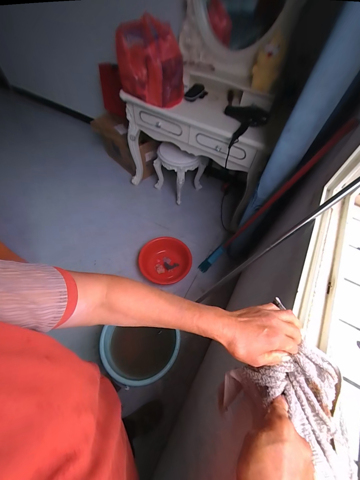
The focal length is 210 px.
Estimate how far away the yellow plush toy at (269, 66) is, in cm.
109.9
